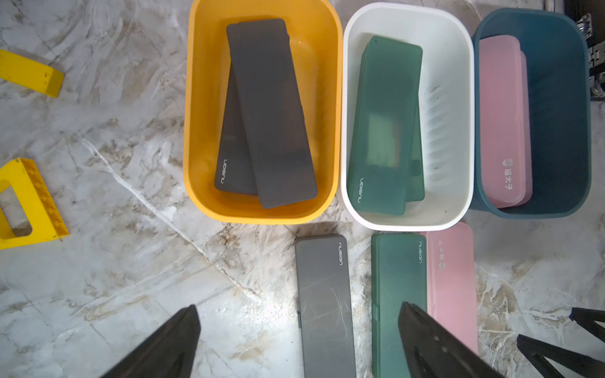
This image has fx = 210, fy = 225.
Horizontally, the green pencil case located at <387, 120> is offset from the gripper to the right.
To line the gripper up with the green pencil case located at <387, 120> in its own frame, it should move 0.106 meters to the right and 0.050 meters up.
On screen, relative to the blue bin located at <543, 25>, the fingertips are lower.
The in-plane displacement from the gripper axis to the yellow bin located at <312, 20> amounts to 0.016 meters to the right and 0.150 meters up.
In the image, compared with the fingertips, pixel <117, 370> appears lower.
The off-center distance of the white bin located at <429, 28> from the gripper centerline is 0.158 meters to the right.
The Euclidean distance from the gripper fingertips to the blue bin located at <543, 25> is 0.435 meters.
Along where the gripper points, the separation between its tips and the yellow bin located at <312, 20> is 0.254 meters.
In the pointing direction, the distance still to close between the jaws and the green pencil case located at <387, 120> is 0.203 meters.
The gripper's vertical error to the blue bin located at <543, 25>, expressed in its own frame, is 0.148 meters up.
